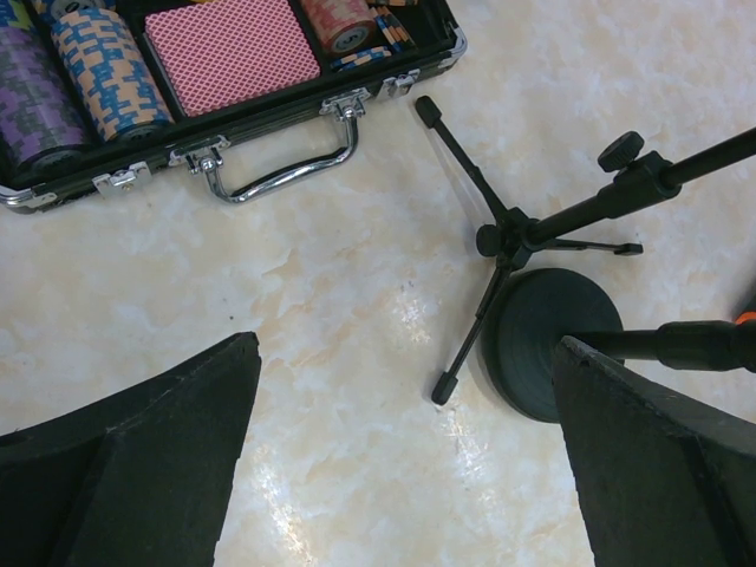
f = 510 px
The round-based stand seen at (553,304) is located 240 mm from the end effector's fingertips.
